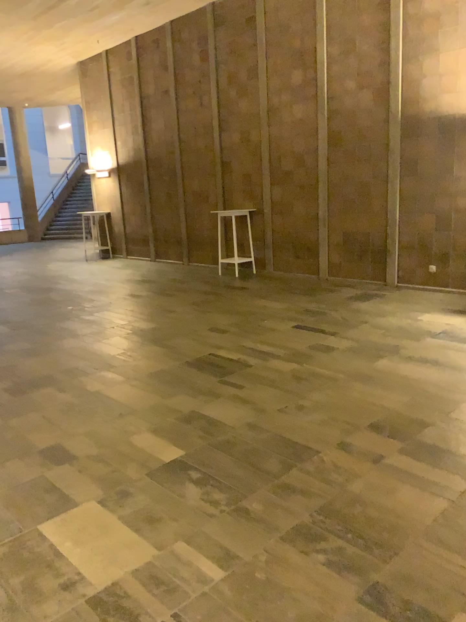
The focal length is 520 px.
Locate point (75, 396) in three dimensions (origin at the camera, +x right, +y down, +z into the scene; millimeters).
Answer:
(-1226, 718, 4035)

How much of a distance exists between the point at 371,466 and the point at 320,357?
1.88 m

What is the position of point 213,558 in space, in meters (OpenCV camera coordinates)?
(-0.08, 1.08, 2.18)

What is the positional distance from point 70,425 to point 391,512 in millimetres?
2158

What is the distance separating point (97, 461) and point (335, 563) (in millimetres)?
1523

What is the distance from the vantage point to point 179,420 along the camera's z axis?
3541mm

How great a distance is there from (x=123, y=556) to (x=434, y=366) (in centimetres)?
305

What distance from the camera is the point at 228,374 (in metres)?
4.39

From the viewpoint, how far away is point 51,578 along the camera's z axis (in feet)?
6.97

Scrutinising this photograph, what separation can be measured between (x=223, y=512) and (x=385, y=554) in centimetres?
76

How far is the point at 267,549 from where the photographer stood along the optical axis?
7.31 feet

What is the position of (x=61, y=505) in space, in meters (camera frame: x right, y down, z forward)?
(-0.87, 1.02, 2.62)

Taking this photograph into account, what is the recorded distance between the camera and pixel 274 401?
12.5 feet

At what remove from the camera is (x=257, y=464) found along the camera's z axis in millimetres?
2924

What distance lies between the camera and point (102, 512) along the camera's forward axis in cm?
254

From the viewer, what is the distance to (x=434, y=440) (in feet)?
10.2

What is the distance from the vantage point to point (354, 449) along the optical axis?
9.92ft
